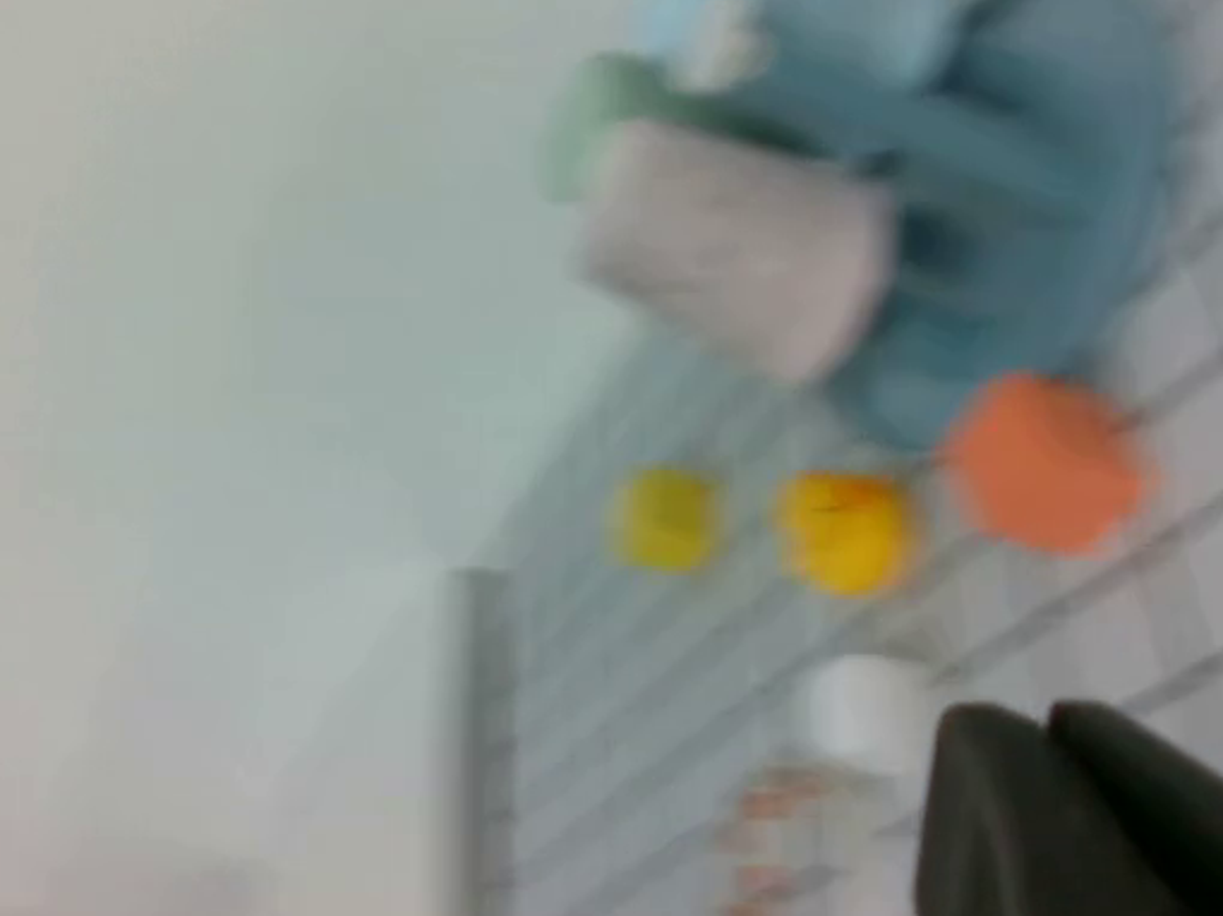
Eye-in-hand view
- distance from the green cup at pixel (617, 118) to the cup stand at pixel (1049, 178): 13 centimetres
- real length of the speckled pinkish cup at pixel (734, 250): 9 centimetres
- Euclidean the white flower cap at pixel (725, 34)–the speckled pinkish cup at pixel (734, 250): 6 centimetres
